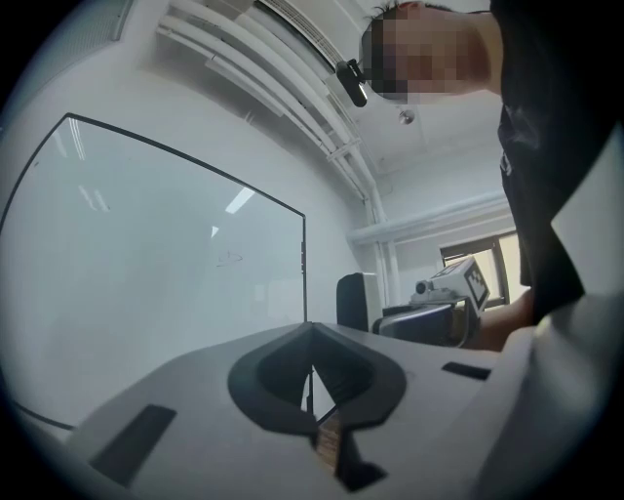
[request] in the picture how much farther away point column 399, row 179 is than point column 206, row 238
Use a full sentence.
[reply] The range offset of point column 399, row 179 beyond point column 206, row 238 is 156.4 centimeters.
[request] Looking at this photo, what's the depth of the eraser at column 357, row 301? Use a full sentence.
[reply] In this image, the depth of the eraser at column 357, row 301 is roughly 14.7 centimeters.
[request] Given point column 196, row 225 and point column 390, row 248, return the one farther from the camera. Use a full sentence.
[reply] Between point column 196, row 225 and point column 390, row 248, the one lying at greater depth is point column 390, row 248.
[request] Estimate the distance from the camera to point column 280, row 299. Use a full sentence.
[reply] In this image, the depth of point column 280, row 299 is roughly 59.8 centimeters.
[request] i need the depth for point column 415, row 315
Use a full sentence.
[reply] From the lens, point column 415, row 315 is about 12.5 centimeters away.
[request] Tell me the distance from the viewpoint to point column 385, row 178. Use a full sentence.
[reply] Along the camera's viewing axis, point column 385, row 178 is 211.2 centimeters out.
